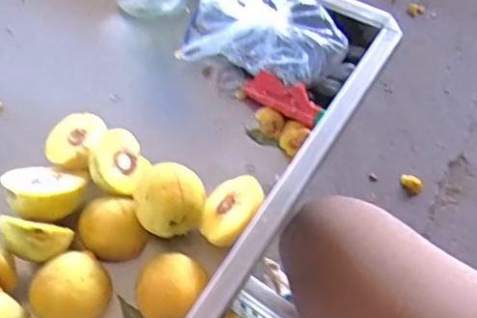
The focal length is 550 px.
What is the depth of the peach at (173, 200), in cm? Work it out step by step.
Opposite edges: (168, 161), (168, 238)
True span ≈ 6.9 cm
Apparent span = 238 − 161 = 77 px
Depth = focal length × true span / apparent span = 550 × 6.9 / 77 = 49.3 cm
